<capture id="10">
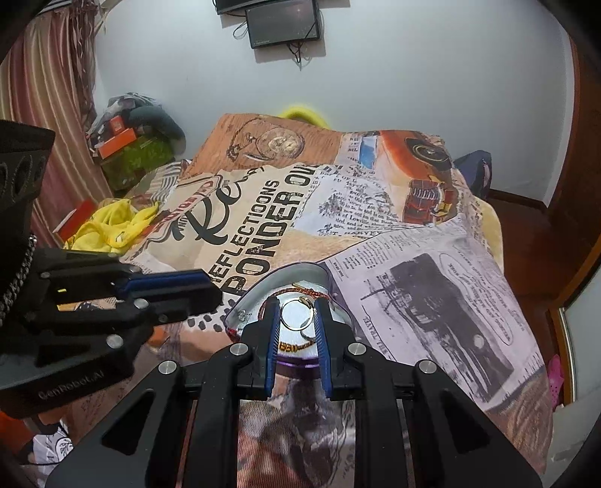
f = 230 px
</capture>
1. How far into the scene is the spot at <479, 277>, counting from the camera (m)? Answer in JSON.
{"answer_m": 0.197}
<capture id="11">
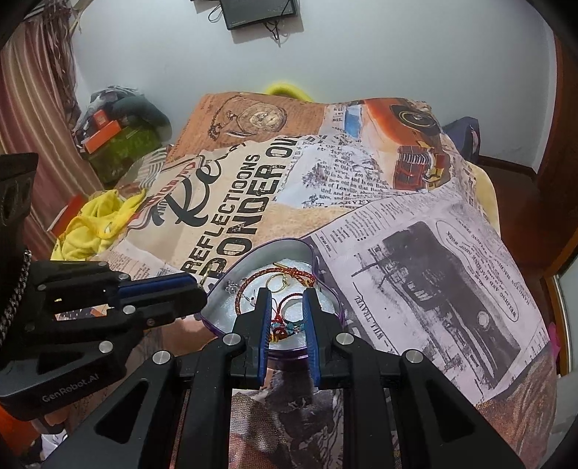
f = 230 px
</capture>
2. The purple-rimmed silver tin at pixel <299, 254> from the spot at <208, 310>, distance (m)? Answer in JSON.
{"answer_m": 0.083}
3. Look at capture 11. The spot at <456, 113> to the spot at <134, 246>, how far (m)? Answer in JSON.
{"answer_m": 1.679}
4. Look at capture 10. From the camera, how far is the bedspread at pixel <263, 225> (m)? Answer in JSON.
{"answer_m": 0.320}
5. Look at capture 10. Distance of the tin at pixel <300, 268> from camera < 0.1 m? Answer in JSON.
{"answer": false}
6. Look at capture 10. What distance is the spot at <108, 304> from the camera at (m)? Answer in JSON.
{"answer_m": 0.195}
